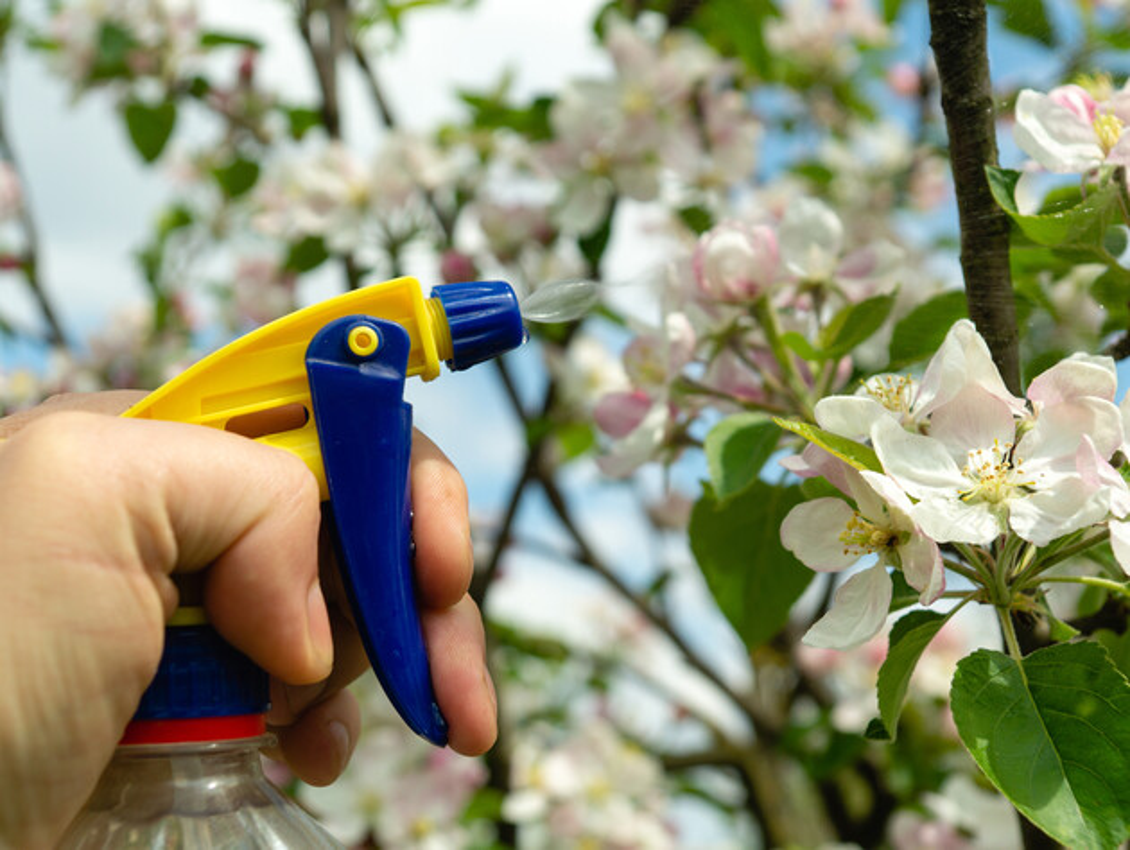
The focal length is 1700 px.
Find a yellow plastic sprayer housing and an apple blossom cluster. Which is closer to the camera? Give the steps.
Yellow plastic sprayer housing: at (278, 372), depth ≈ 35.5 cm
Apple blossom cluster: at (741, 327), depth ≈ 48.9 cm
Comparison: 35.5 < 48.9
Closer: yellow plastic sprayer housing
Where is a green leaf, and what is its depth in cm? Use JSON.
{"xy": [748, 558], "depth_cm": 47.3}
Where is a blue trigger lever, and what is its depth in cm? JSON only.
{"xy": [373, 499], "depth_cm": 34.8}
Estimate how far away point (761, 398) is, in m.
0.489
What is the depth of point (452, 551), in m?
0.362
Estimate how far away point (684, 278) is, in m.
0.489
